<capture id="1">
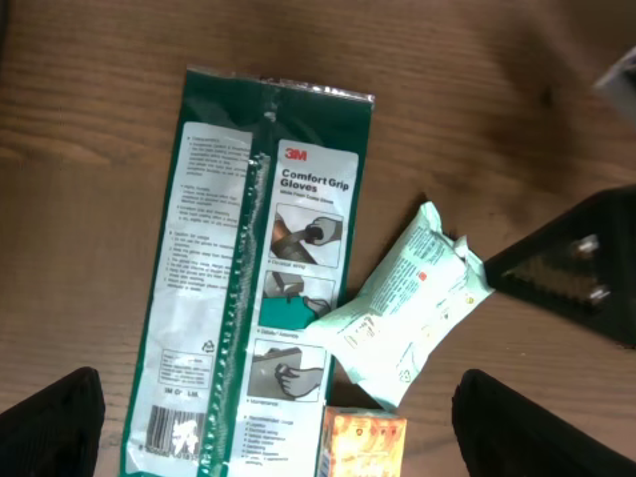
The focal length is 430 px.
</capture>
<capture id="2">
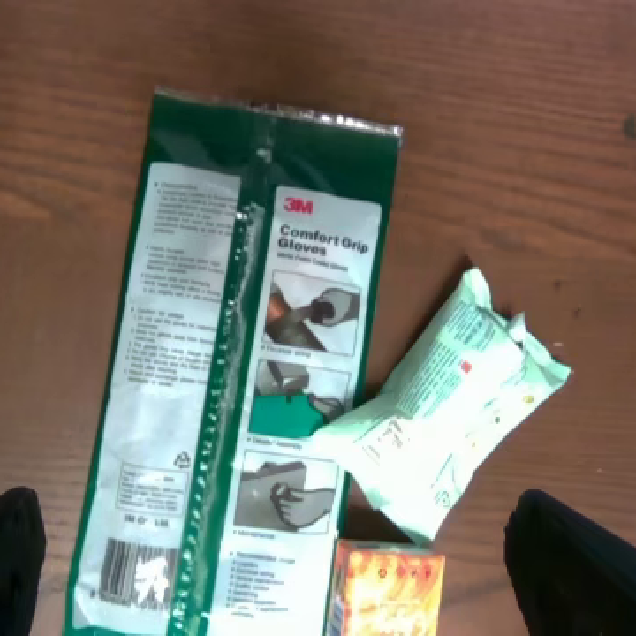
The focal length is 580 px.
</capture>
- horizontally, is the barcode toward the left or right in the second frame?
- left
